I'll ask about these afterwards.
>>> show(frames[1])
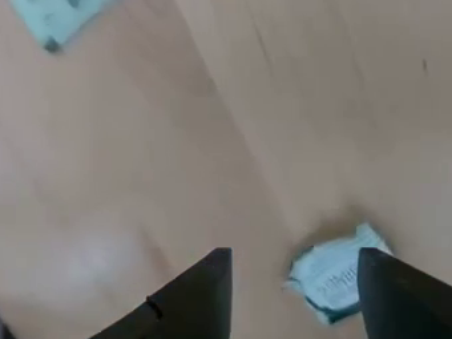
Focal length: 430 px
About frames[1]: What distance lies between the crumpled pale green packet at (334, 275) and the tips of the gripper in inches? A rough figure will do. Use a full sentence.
The gap between the jaw tips and the crumpled pale green packet at (334, 275) is about 3 in.
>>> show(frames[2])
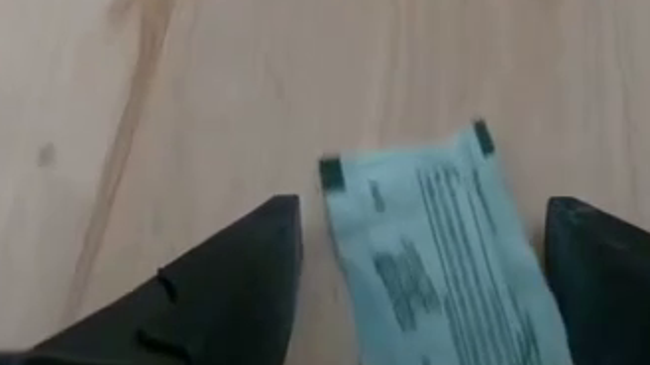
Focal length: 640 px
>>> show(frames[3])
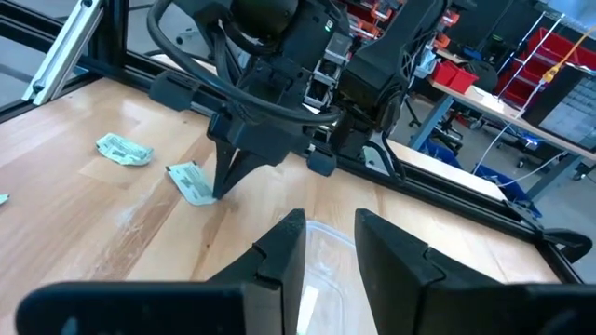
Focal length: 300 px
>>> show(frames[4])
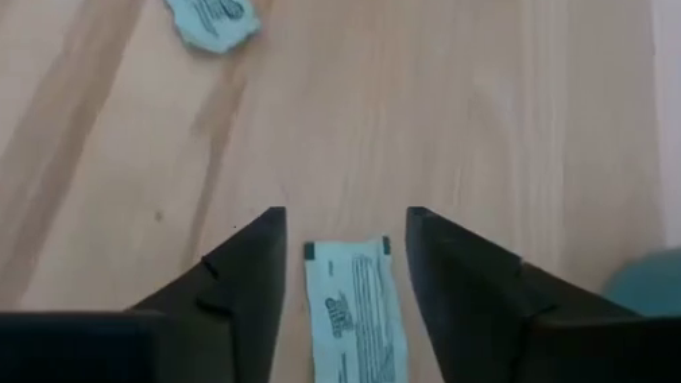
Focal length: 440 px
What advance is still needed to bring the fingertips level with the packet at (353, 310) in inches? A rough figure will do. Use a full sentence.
The approach-axis offset between the TCP and the packet at (353, 310) is 1 in.
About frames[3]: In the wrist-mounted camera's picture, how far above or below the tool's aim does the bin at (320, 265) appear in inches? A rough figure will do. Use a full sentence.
For the arm to point straight at the bin at (320, 265), its up/down shift in the gripper's own frame is 5 in down.
